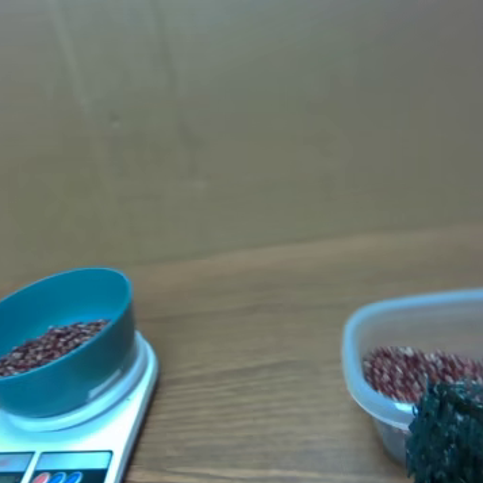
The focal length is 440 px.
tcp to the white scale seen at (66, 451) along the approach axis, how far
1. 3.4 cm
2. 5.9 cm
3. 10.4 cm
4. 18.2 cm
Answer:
4. 18.2 cm
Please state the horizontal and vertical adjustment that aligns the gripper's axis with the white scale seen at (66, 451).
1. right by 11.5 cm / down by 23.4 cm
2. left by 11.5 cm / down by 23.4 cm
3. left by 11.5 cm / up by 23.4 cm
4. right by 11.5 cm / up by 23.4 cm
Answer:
2. left by 11.5 cm / down by 23.4 cm
